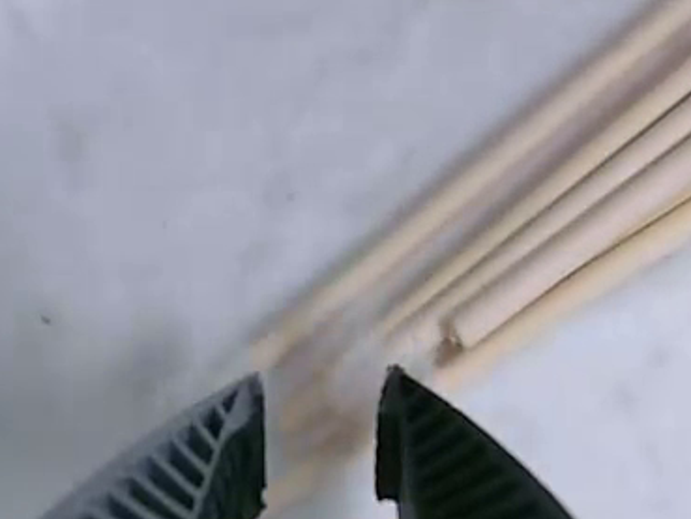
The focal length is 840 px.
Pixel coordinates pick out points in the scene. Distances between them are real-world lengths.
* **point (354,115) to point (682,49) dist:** 6.0 cm.
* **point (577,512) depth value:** 14.4 cm.
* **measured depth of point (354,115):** 15.9 cm.
